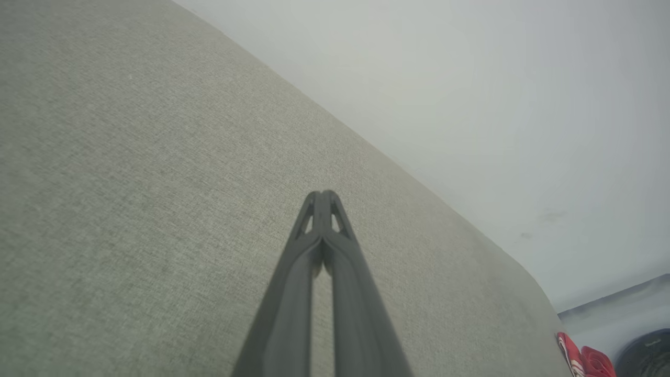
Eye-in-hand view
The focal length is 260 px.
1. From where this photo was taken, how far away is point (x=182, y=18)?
Judging by eye, point (x=182, y=18) is 36.1 cm from the camera.
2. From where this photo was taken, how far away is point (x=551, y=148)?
Judging by eye, point (x=551, y=148) is 63.5 cm from the camera.
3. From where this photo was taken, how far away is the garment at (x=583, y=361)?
Judging by eye, the garment at (x=583, y=361) is 43.0 cm from the camera.
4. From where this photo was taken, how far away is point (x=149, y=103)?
Judging by eye, point (x=149, y=103) is 21.6 cm from the camera.
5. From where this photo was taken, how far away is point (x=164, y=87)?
Judging by eye, point (x=164, y=87) is 24.0 cm from the camera.
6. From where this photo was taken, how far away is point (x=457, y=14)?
Judging by eye, point (x=457, y=14) is 51.3 cm from the camera.
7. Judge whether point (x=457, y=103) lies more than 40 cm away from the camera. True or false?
true
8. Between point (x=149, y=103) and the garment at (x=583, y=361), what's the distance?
As the crow flies, point (x=149, y=103) to the garment at (x=583, y=361) is 76.5 cm.
